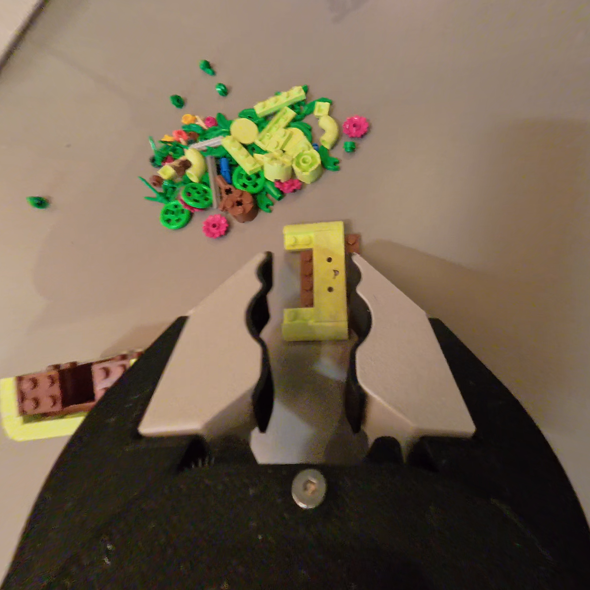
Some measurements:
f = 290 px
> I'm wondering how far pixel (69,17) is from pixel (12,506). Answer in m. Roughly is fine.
0.35 metres
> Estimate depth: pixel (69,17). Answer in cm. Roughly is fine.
25 centimetres
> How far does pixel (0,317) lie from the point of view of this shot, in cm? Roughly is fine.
19 centimetres
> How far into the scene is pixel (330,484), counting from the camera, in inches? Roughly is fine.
2 inches
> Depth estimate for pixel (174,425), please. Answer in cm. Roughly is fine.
7 centimetres
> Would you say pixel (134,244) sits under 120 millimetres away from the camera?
no
